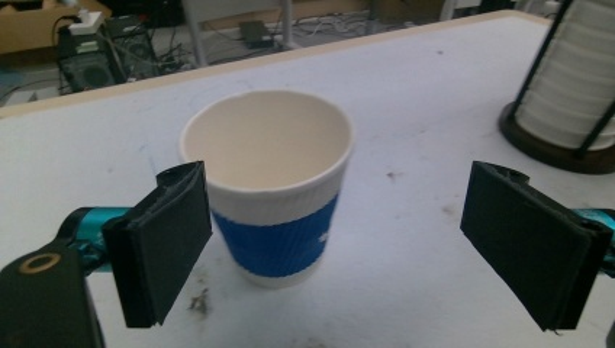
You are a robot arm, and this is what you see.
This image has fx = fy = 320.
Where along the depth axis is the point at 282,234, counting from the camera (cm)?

14.1 centimetres

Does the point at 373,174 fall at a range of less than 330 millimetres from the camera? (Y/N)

Y

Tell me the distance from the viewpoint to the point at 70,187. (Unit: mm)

248 millimetres

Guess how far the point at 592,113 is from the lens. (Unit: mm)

242 millimetres

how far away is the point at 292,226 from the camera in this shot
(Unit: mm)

139 millimetres

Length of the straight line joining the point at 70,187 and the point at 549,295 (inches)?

11.8 inches

